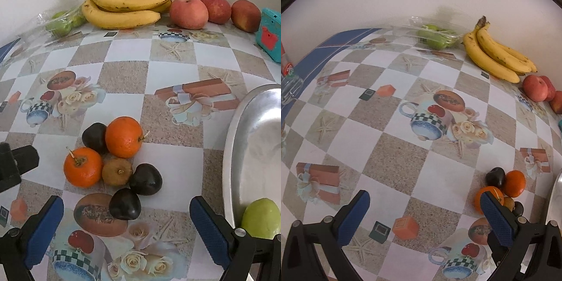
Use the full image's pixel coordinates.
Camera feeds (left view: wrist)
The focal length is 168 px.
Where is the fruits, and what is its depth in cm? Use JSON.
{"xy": [115, 166], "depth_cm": 13.5}
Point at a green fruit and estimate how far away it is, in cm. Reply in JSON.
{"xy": [261, 222], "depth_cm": 8.5}
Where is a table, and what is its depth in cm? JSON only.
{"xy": [126, 73], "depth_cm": 20.2}
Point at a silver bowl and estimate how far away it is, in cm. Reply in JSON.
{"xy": [249, 128], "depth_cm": 13.5}
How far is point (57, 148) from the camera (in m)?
0.180
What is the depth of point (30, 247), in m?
0.061
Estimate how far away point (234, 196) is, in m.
0.116
